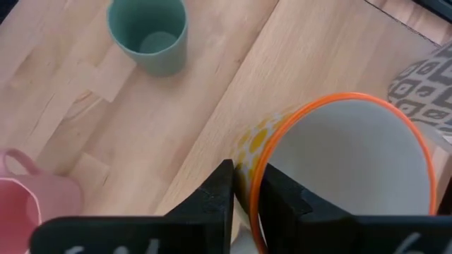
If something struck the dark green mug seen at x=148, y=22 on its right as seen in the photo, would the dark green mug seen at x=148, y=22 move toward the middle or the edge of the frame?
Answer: The edge.
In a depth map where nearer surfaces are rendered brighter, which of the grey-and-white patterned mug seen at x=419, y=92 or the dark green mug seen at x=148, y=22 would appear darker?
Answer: The dark green mug.
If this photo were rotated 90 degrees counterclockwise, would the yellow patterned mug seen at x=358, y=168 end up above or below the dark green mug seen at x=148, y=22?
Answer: Above.
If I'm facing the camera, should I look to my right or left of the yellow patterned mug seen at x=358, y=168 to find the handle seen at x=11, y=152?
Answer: Right.
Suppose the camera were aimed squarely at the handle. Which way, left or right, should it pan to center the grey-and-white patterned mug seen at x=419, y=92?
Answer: Right.
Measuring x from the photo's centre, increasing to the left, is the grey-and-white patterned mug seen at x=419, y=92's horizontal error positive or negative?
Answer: Negative.
